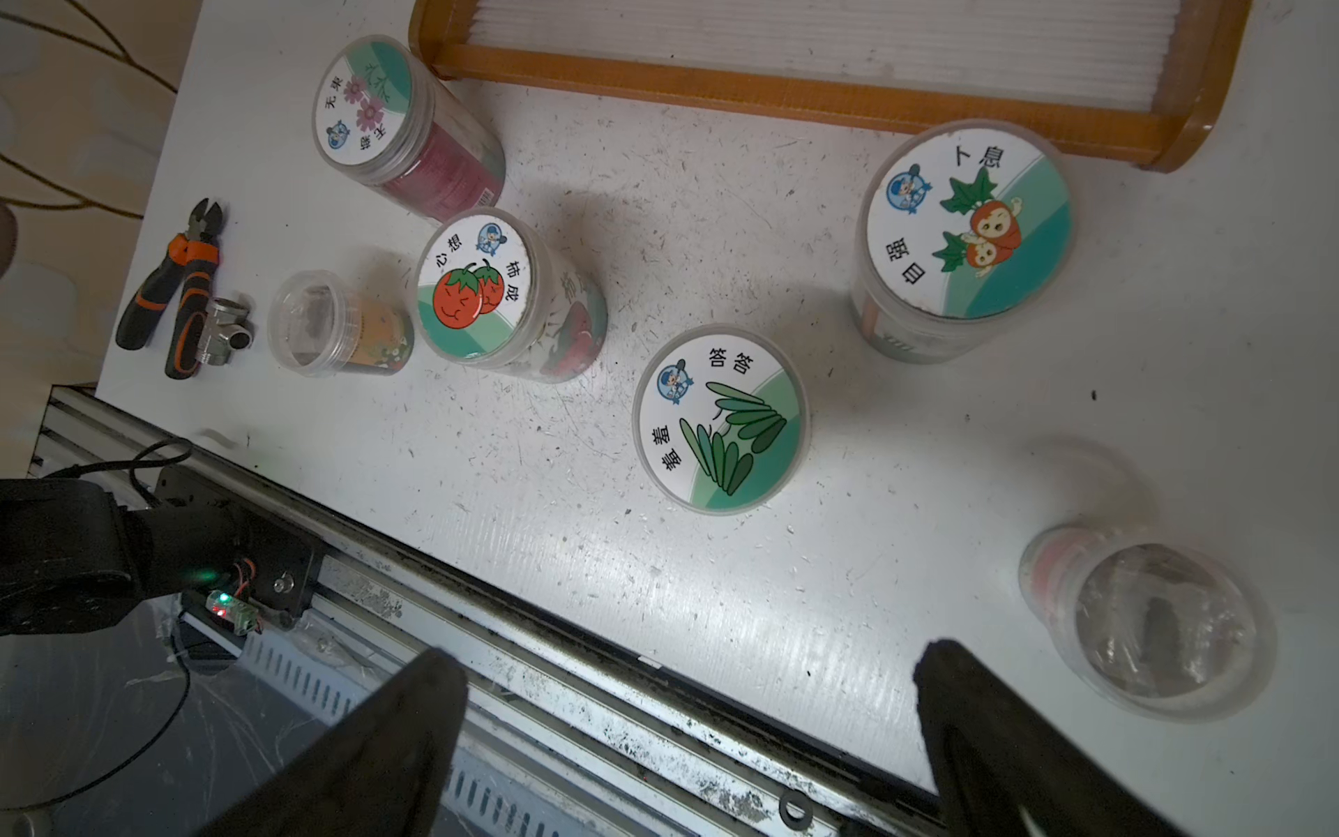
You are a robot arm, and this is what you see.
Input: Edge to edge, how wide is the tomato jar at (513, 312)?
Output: 7.4 centimeters.
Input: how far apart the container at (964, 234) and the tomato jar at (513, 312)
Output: 21.5 centimeters.
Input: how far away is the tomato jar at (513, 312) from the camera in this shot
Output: 25.0 centimeters.
